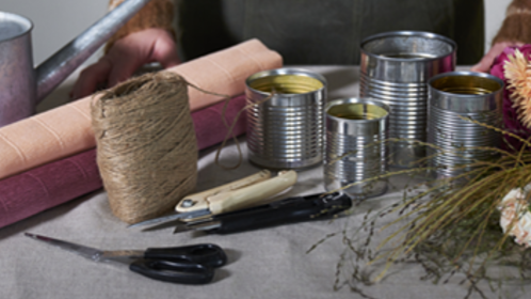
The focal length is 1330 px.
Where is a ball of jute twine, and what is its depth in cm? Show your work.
Location: (145, 145)
Edge pixels: (144, 219), (146, 74)
Apparent size = sqrt((146 - 144)^2 + (219 - 74)^2) = 145 px
Real size ≈ 13.2 cm
Distance from the camera = focal length * real size / apparent size = 1330 * 13.2 / 145 = 121.1 cm
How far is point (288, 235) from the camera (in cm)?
120.8
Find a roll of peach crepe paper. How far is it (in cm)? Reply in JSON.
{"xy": [57, 132], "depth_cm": 129.6}
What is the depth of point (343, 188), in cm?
124.6
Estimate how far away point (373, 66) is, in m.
1.337
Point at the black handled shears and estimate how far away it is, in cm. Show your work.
Location: (155, 261)
Edge pixels: (27, 235), (223, 265)
Apparent size = sqrt((223 - 27)^2 + (265 - 235)^2) = 198 px
Real size ≈ 17.1 cm
Distance from the camera = focal length * real size / apparent size = 1330 * 17.1 / 198 = 114.9 cm
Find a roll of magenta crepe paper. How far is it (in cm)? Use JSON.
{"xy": [39, 189], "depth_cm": 124.1}
